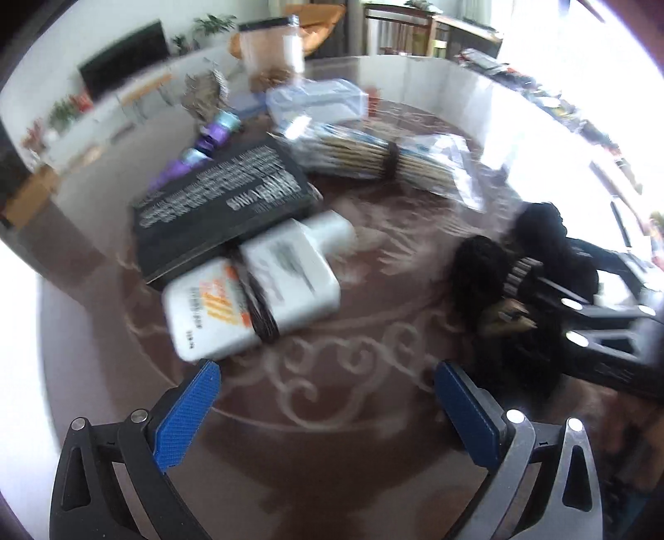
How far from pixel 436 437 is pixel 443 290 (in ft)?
0.28

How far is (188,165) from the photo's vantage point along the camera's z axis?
0.564ft

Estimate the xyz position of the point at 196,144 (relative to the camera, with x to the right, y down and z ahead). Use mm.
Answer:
(-120, -135, 189)

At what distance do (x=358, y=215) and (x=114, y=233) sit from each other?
0.709 ft

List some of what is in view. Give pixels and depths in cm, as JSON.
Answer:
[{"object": "white bottle", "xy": [294, 277], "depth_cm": 11.8}, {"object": "black box", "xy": [219, 207], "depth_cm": 12.8}]

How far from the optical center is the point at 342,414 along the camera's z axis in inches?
4.50

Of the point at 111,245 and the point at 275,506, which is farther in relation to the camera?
the point at 111,245

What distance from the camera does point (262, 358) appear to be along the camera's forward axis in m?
0.13

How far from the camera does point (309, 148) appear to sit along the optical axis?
164 millimetres

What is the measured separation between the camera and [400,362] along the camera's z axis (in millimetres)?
125

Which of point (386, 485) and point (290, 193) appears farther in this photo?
point (290, 193)

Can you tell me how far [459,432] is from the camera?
3.08 inches

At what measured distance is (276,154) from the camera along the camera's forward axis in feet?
0.46

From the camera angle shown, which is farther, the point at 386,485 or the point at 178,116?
the point at 178,116

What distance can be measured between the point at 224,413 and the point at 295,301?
0.07m

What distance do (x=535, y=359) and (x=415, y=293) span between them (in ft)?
0.26

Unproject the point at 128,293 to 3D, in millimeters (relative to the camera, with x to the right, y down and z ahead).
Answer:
(-142, 3, 146)

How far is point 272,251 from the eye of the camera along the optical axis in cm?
12.6
